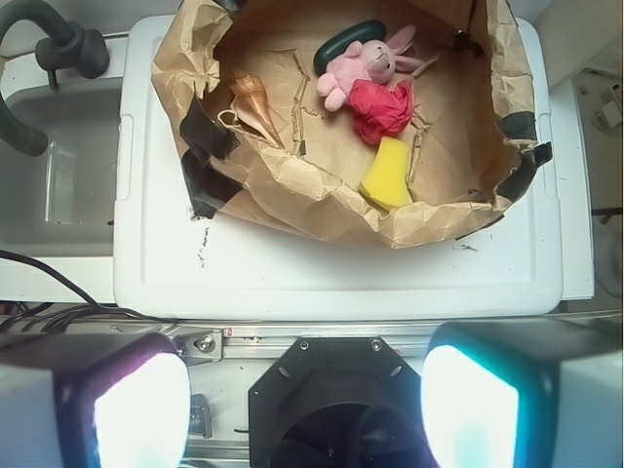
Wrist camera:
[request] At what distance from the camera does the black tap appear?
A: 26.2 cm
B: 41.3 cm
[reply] A
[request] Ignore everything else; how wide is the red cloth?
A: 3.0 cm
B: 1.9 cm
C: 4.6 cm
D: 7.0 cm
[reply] C
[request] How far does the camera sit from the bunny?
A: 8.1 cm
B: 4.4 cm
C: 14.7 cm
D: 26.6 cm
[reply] D
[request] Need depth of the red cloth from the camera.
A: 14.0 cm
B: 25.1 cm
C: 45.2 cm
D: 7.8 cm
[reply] B
